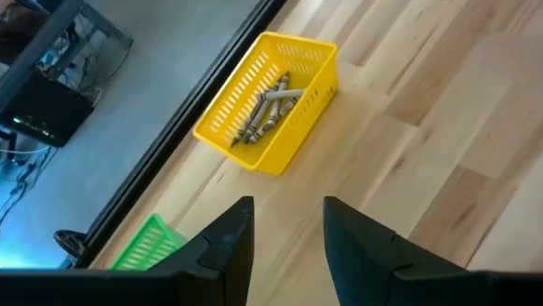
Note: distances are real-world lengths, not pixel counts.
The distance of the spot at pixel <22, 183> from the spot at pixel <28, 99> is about 0.9 meters.
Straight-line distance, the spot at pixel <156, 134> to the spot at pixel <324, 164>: 1.9 meters.
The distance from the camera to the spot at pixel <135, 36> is 2.8 meters.
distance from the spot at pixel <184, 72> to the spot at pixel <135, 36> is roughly 1.1 meters
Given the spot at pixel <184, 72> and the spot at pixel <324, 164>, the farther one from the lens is the spot at pixel <184, 72>.
